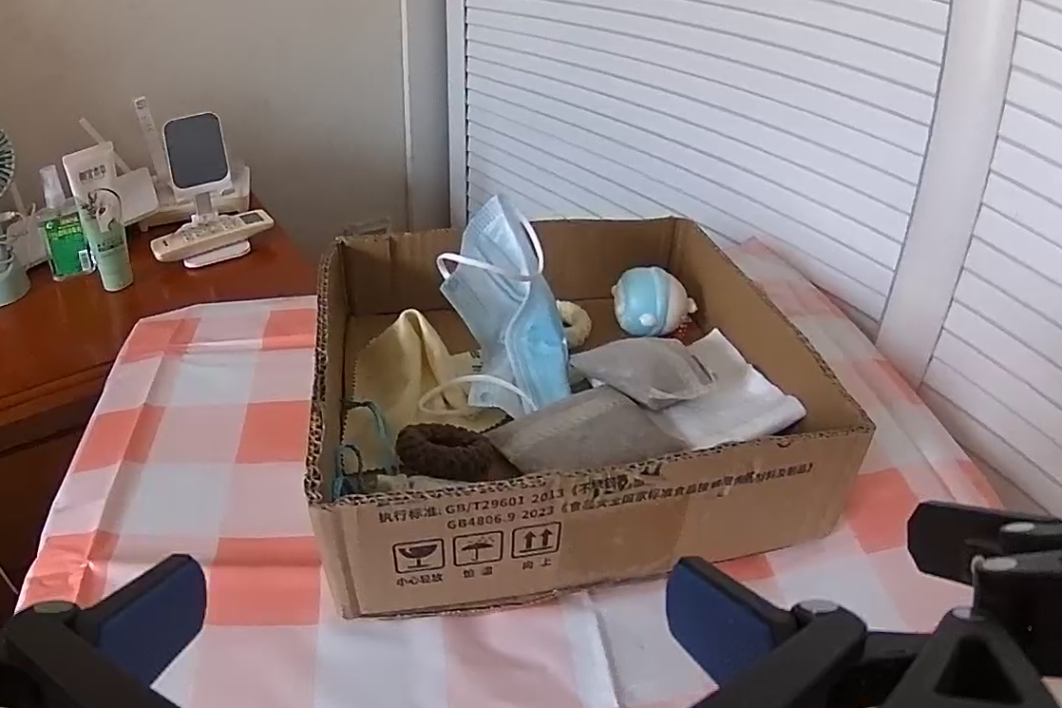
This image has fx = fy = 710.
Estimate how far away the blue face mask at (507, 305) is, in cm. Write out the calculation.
Physical size: about 5.4 cm
Opposite edges: (460, 315), (553, 297)
Size in the image = sqrt((553 - 460)^2 + (315 - 297)^2) = 95 px
Depth = focal length * physical size / size in the image = 710 * 5.4 / 95 = 40.4 cm
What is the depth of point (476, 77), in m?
0.954
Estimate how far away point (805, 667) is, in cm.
7.4
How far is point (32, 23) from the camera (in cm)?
70.6
